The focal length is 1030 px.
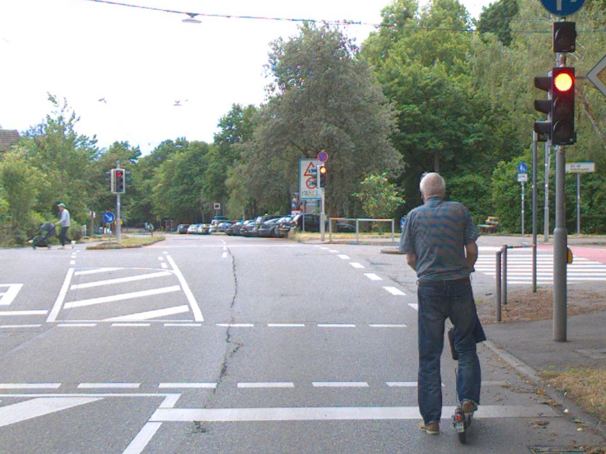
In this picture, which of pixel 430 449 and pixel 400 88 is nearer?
pixel 430 449

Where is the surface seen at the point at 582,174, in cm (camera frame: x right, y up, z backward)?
(1182, 214, -4311)

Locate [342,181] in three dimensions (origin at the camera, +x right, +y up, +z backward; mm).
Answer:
(1987, 2185, -52391)

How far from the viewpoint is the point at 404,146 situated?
63.3 m

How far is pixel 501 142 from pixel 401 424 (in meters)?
58.6

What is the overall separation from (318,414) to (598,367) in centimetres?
291

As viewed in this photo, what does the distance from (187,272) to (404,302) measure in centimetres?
744

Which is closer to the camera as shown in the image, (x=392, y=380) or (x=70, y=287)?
(x=392, y=380)

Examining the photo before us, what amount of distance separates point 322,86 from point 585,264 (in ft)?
86.5

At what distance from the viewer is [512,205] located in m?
47.2

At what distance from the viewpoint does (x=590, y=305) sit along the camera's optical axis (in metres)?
16.4

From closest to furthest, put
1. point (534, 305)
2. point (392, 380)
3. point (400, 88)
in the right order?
1. point (392, 380)
2. point (534, 305)
3. point (400, 88)

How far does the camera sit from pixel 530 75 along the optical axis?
42.6 meters

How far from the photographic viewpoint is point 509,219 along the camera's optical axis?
4769cm

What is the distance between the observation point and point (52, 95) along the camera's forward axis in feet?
205

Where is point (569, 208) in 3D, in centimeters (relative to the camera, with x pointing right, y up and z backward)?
(1125, 74, -4302)

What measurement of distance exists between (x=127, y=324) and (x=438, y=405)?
24.9 ft

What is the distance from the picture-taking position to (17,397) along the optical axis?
8822 mm

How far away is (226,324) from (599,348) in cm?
529

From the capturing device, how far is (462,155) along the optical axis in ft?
205

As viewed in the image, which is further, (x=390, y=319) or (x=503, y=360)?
(x=390, y=319)

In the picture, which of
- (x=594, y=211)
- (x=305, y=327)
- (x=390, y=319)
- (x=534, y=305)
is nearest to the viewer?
(x=305, y=327)

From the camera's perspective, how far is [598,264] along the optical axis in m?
26.5
